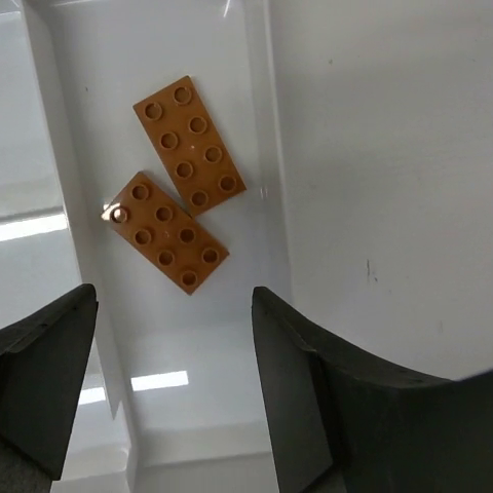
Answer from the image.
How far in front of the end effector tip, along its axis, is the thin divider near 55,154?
3.4 inches
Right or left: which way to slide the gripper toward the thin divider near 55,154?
left
